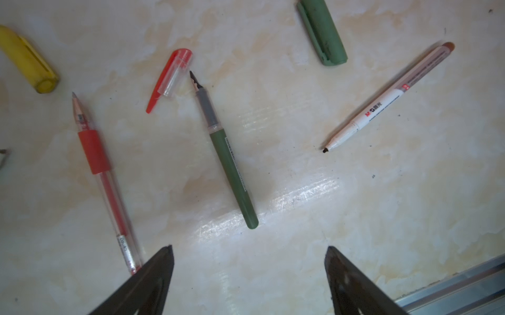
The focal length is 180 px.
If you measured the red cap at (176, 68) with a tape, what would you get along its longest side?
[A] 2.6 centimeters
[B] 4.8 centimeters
[B]
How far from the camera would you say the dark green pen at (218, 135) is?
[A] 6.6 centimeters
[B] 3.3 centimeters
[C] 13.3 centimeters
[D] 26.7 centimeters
[C]
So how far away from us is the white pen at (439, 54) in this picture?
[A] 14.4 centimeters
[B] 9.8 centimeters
[A]
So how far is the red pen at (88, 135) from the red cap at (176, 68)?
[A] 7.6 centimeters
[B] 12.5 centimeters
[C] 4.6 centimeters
[A]
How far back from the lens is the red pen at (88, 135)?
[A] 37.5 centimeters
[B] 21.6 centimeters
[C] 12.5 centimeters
[C]
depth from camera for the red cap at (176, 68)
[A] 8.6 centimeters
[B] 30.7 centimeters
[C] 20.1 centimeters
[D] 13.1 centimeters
[D]
